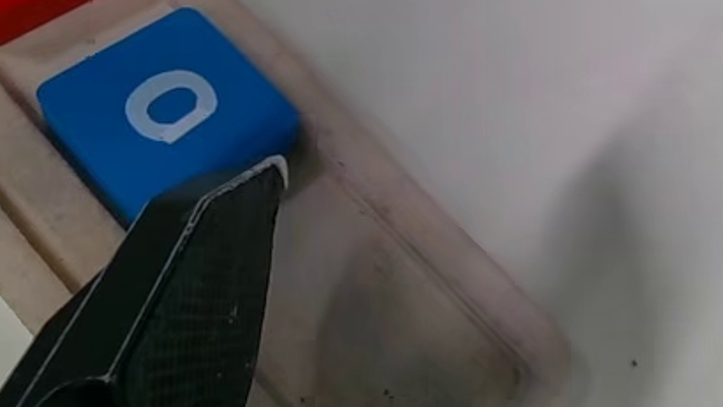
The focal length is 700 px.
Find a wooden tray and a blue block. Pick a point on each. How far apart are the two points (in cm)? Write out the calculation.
Wooden tray: at (411, 376), depth ≈ 11.5 cm
Blue block: at (164, 108), depth ≈ 11.7 cm
Gap across the image ≈ 6.1 cm
Depth gap = 11.7 − 11.5 = 0.2 cm
Distance = √(gap across the image² + depth gap²) = √(6.1² + 0.2²) = 6.1 cm
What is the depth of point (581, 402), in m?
0.123
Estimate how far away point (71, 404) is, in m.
0.057
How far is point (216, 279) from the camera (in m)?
0.076
